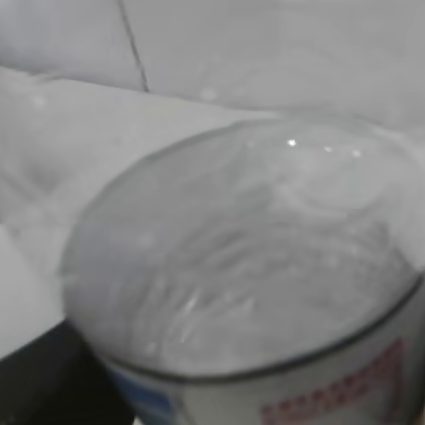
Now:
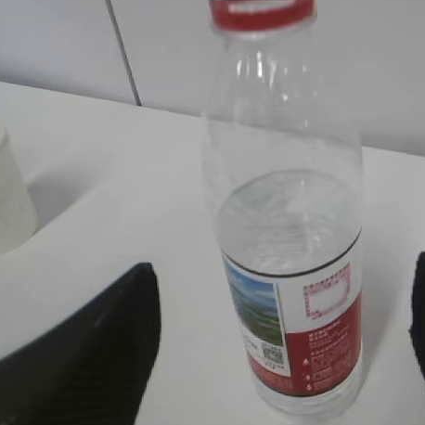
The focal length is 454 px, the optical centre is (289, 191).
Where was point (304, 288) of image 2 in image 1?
[265, 410]
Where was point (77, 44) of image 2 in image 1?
[76, 20]
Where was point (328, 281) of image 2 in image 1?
[339, 391]
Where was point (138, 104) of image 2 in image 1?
[145, 90]
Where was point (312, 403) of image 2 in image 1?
out of view
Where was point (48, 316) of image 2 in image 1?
out of view
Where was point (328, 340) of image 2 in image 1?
out of view
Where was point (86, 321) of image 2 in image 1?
on the gripper
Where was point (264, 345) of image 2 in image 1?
out of view
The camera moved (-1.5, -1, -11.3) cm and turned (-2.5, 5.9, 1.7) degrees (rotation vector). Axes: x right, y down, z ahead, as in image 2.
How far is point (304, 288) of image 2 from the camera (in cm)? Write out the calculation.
In image 1: (265, 410)
Lens distortion: small
Without the rotation = (265, 410) rotated by (2.5, -5.9, -1.7) degrees = (225, 389)
Shift in y = 389 - 288 = 101 px
Pixels from centre = 389 - 191 = 198 px
Depth = (focal length * move down - pixels from centre * move ahead) / shift = (454 * (-1) - 198 * (-11.3)) / 101 = (-454 - (-2237.4)) / 101 = 1783.4 / 101 = 17.7 cm
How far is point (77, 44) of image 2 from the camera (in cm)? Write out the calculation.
In image 1: (76, 20)
Lens distortion: small
Without the rotation = (76, 20) rotated by (2.5, -5.9, -1.7) degrees = (5, -6)
Shift in x = 5 - 77 = -72 px
Pixels from centre = 5 - 289 = -284 px
Depth = (focal length * move right - pixels from centre * move ahead) / shift = (454 * (-1.5) - (-284) * (-11.3)) / (-72) = (-681 - 3209.2) / (-72) = -3890.2 / (-72) = 54.0 cm
